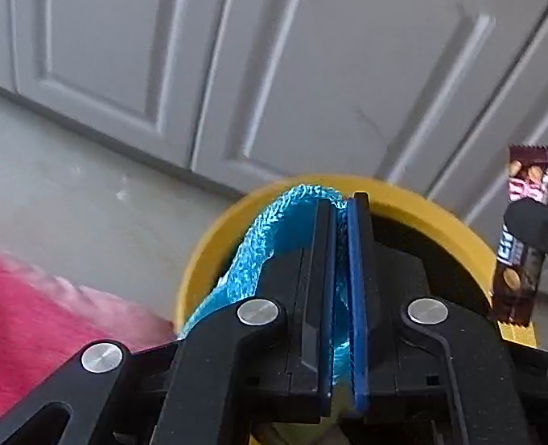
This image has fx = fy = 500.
Which is the far one, point <289, 228> or point <239, 71>?
(A) point <239, 71> (B) point <289, 228>
A
Quick one: depth of point <427, 322>?
(A) 15 cm (B) 8 cm
B
Which is more close to camera, point <24, 320> or point <55, 158>?
(A) point <55, 158> (B) point <24, 320>
B
Report the depth value at point <48, 283>.
(A) 13 cm (B) 26 cm
B
Give the depth of point <382, 111> relative to the camera.
(A) 34 cm (B) 69 cm
B
